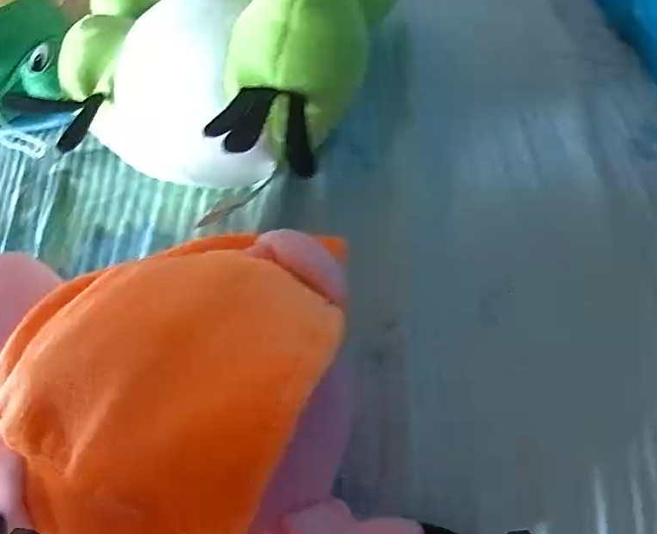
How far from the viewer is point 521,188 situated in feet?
0.768

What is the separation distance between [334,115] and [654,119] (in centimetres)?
20.1

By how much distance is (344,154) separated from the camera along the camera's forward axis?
0.836 ft

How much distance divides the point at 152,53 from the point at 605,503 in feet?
0.762

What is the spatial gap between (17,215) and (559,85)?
0.318m

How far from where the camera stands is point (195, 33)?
0.588 feet

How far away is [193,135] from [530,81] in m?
0.200

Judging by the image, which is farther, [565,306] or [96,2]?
[96,2]

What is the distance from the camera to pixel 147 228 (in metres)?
0.242

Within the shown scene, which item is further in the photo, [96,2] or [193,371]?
[96,2]

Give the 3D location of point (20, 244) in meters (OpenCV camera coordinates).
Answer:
(-0.164, -0.019, 0.251)

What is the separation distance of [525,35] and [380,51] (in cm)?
9.9

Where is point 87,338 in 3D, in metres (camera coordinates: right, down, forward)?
(-0.060, 0.016, 0.121)

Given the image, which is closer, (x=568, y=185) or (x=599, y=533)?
(x=599, y=533)

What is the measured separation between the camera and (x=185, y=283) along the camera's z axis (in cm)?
13.0

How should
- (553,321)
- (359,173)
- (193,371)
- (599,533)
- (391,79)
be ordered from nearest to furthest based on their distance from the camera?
(193,371) → (599,533) → (553,321) → (359,173) → (391,79)

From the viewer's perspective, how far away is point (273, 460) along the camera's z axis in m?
0.111

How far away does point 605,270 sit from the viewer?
0.679 ft

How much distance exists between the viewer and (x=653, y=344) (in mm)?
186

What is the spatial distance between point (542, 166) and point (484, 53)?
9.9cm

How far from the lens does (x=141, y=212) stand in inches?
9.82

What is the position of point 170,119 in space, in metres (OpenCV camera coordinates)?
(-0.057, -0.057, 0.185)

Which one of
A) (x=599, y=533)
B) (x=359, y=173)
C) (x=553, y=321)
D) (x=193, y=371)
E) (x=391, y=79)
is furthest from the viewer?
(x=391, y=79)
